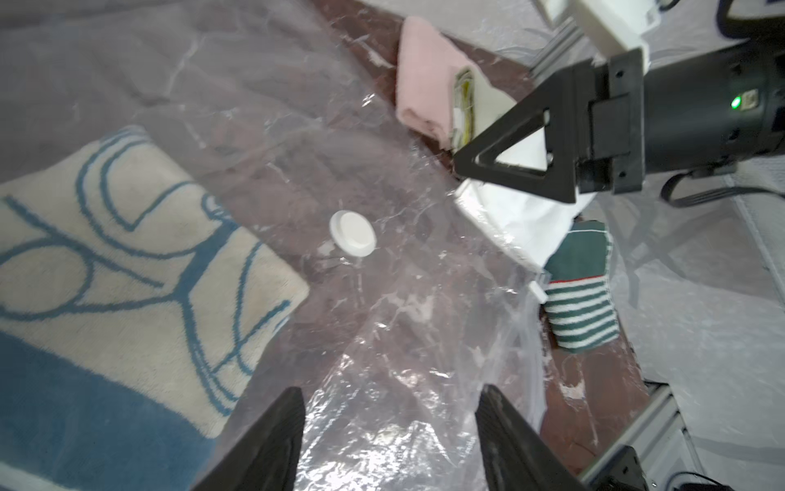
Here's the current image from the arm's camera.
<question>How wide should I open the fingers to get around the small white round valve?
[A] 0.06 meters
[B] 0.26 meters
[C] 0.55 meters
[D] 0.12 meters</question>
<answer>A</answer>
